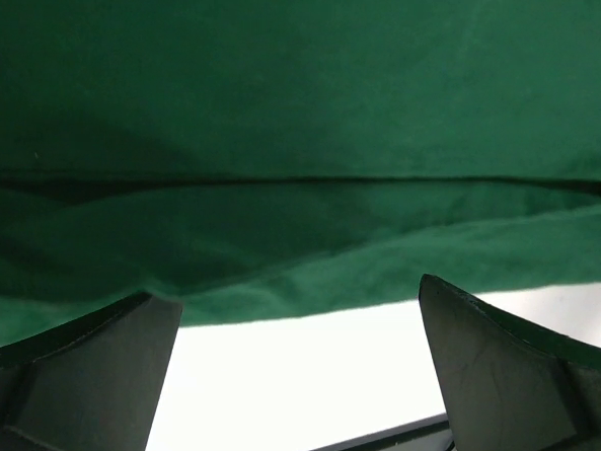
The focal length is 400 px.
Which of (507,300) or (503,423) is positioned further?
(507,300)

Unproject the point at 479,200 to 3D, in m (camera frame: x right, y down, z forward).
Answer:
(0.100, -0.014, 0.221)

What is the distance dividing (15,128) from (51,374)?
0.080 m

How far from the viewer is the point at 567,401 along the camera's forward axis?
64 millimetres

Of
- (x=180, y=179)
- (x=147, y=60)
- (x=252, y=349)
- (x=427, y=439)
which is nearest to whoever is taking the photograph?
(x=147, y=60)

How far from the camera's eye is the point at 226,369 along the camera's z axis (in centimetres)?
22.2

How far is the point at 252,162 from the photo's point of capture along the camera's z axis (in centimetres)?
15.4

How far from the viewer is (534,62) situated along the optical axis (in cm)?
18.3

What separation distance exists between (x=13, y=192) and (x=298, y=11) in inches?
4.15

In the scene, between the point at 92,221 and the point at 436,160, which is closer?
the point at 92,221

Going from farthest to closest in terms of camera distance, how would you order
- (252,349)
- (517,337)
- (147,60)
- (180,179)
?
(252,349), (180,179), (147,60), (517,337)

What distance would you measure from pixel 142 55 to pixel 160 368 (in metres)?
0.096

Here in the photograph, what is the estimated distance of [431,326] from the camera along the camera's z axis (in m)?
0.135

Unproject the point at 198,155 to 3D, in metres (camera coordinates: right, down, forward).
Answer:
(-0.037, -0.025, 0.143)

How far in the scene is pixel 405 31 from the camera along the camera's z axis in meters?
0.148

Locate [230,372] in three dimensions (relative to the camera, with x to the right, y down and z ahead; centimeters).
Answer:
(-4.0, 8.4, 22.5)

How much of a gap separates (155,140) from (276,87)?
0.045 metres

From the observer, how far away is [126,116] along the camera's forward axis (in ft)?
0.414

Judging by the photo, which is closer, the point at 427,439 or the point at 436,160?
the point at 436,160

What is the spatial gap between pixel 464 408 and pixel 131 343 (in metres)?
0.092

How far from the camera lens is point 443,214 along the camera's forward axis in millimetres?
209

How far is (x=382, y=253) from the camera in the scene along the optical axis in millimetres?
210

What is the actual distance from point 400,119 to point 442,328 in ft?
0.299
